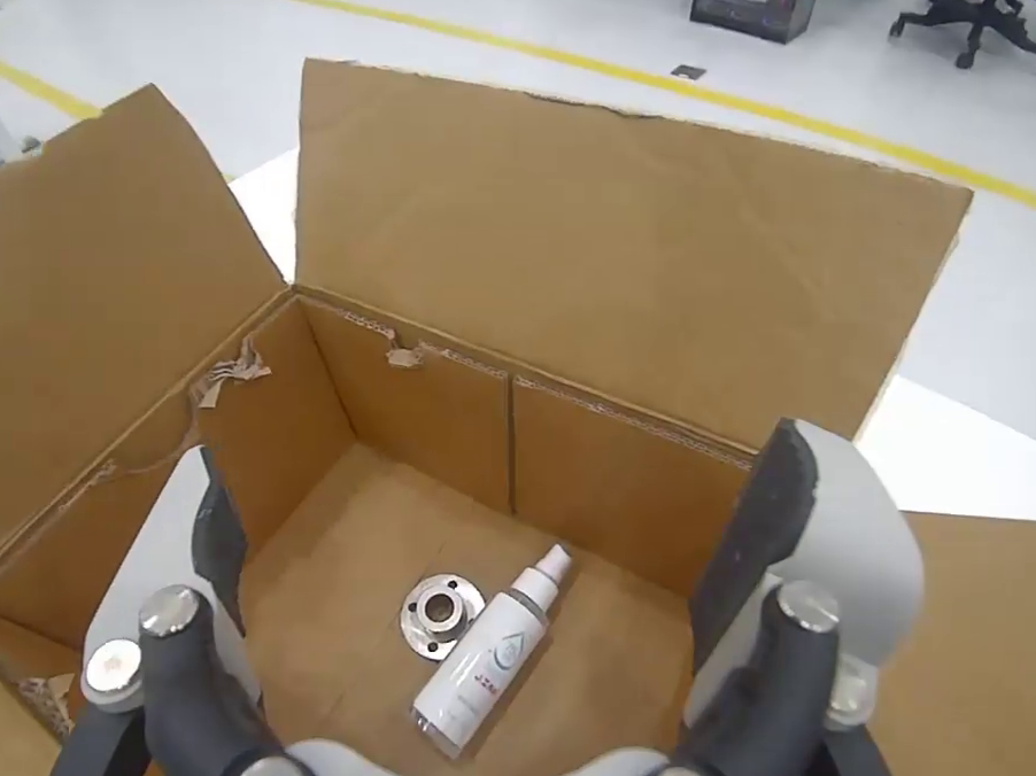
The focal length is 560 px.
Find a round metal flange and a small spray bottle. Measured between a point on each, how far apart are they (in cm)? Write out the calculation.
Round metal flange: at (441, 607), depth ≈ 35.7 cm
Small spray bottle: at (481, 666), depth ≈ 30.4 cm
Gap in the image plane ≈ 3.1 cm
Depth gap = 35.7 − 30.4 = 5.3 cm
Distance = √(gap in the image plane² + depth gap²) = √(3.1² + 5.3²) = 6.1 cm
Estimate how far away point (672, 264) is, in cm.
23.2
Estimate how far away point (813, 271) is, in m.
0.21
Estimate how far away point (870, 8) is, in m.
2.34
